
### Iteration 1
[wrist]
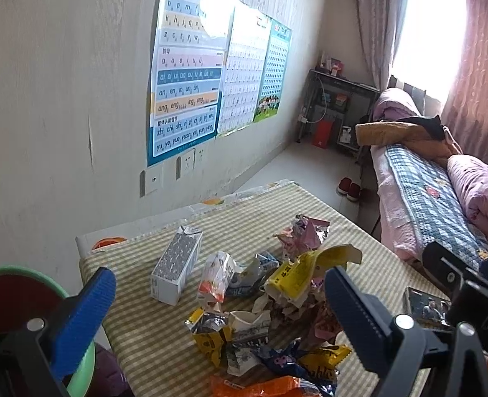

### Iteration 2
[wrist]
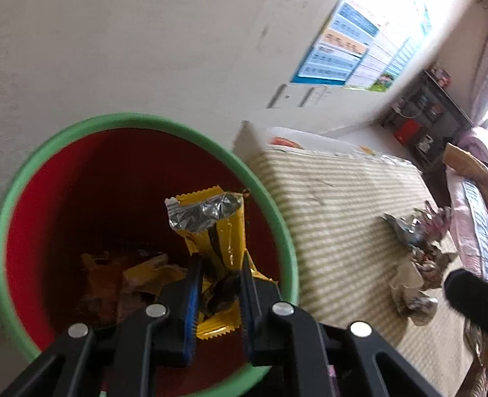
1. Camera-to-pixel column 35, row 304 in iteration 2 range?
about 15.3 cm
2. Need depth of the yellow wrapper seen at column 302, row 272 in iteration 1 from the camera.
about 30.2 cm
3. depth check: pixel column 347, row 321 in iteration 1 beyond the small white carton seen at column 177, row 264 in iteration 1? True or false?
false
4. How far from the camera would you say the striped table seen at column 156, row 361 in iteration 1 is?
about 24.5 cm
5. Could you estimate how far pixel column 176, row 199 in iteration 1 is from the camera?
about 95.9 cm
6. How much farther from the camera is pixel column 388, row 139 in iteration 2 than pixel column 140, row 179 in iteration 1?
130.9 cm
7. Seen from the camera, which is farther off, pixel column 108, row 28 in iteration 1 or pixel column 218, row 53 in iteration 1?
pixel column 218, row 53 in iteration 1
